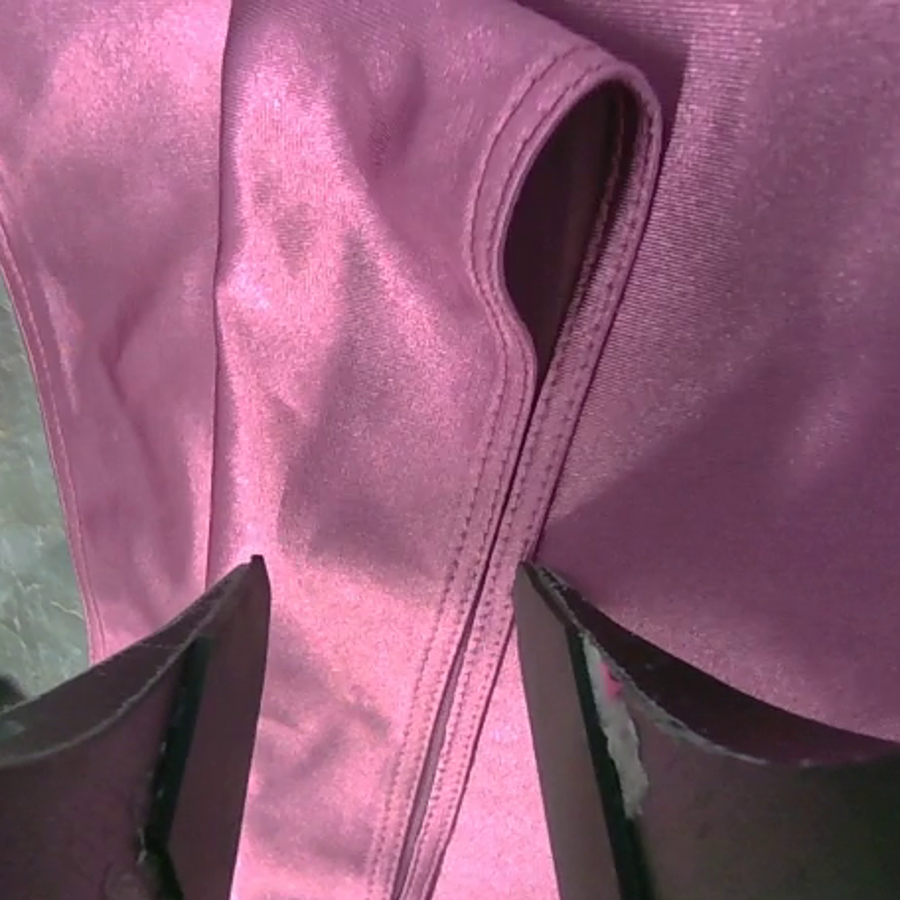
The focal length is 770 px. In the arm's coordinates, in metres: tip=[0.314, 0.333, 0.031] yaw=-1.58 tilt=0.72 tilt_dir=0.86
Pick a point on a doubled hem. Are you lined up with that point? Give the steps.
Doubled hem: pixel (589, 360)
Where the gripper would land, going straight down: (414, 565)
Error right in the picture ≈ 0.032 m
Error up in the picture ≈ 0.046 m
Picture right, in the arm's axes = (cos(yaw), sin(yaw)) = (cos(-1.58), sin(-1.58)) = (-0.009, -1.000)
Picture up, in the arm's axes = (-sin(yaw), cos(yaw)) = (1.000, -0.009)
Move = error right × picture right + error up × picture up = 0.032 × (-0.009, -1.000) + 0.046 × (1.000, -0.009) = (0.046, -0.032) m
Goal = tip + move = (0.314, 0.333) + (0.046, -0.032) = (0.360, 0.301) m
Distance to move = √(0.046² + (-0.032)²) = 0.056 m
Lined up (within 0.02 m)? 0.056 ≥ 0.02, so no
